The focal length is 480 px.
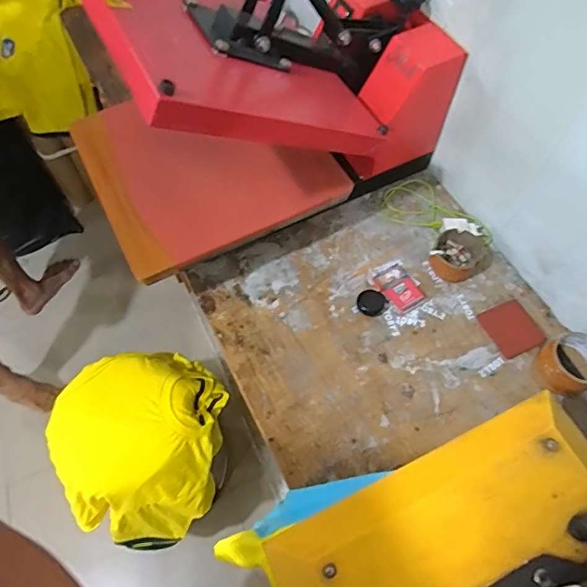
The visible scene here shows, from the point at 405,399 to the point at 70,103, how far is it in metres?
1.315

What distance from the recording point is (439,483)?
1.717 ft

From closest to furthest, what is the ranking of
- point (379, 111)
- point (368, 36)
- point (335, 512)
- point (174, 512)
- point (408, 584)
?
point (408, 584), point (335, 512), point (368, 36), point (379, 111), point (174, 512)

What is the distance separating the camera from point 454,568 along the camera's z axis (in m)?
0.477

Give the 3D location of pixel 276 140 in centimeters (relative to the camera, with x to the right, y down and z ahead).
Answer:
(-2.2, -19.6, 61.9)

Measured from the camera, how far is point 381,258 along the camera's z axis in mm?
892

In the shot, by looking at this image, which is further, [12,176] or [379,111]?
[12,176]

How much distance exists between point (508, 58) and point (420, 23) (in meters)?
0.175

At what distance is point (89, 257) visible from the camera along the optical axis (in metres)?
1.877

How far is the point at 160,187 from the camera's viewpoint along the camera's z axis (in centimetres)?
79.6

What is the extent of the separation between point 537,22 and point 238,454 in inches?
52.24

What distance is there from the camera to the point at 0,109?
1423 mm

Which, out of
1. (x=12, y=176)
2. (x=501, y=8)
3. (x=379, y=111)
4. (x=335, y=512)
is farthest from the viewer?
(x=12, y=176)

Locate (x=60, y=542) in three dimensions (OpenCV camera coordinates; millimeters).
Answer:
(-714, 764, 1474)

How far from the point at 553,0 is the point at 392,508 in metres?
0.689

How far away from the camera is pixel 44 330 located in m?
1.786

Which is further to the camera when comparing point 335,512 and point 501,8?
point 501,8

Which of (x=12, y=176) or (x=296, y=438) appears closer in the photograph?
(x=296, y=438)

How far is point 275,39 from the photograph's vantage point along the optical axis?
0.696 meters

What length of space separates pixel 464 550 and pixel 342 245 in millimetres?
553

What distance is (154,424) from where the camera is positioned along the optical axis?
1.006 metres

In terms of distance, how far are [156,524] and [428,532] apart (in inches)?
30.23

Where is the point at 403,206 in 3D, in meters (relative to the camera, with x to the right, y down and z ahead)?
(0.217, -0.171, 0.948)
